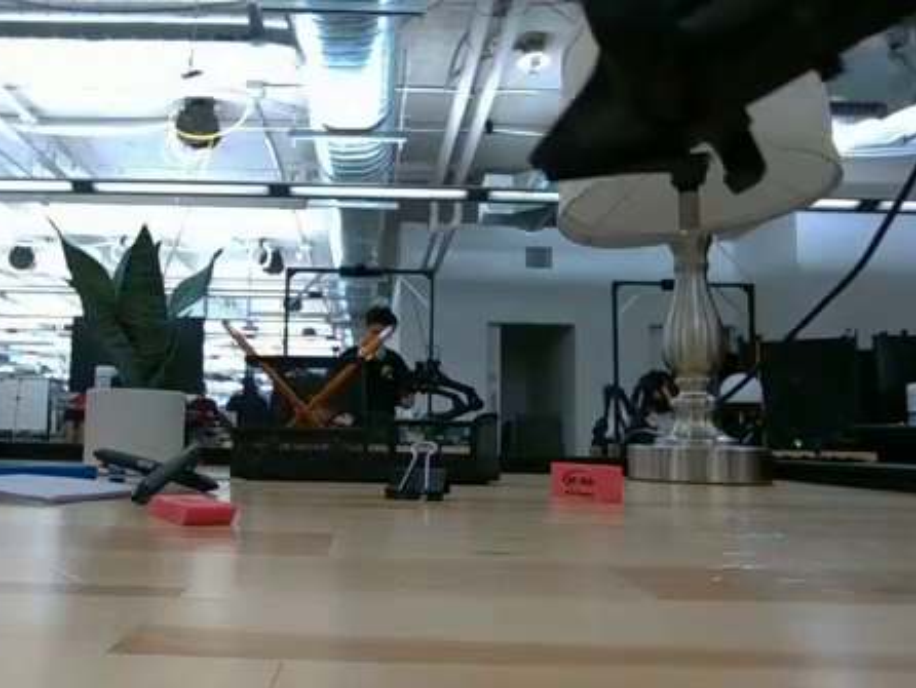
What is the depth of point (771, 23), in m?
0.296
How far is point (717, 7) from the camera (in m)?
0.310
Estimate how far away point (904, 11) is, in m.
0.284
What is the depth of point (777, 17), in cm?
29.4
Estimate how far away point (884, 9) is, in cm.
28.3
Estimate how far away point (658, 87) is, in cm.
31.8
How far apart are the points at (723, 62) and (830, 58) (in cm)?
4.6
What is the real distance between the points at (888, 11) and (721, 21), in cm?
6.3
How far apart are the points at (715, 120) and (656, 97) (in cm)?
7.2
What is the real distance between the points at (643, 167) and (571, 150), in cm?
4.4
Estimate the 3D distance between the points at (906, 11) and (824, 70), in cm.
3.4
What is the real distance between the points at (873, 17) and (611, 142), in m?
0.114
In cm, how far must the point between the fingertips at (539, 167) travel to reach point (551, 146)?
2.2
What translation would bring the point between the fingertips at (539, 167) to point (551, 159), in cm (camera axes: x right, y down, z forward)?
0.1, 0.2, -2.2
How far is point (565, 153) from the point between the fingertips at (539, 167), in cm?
3.2
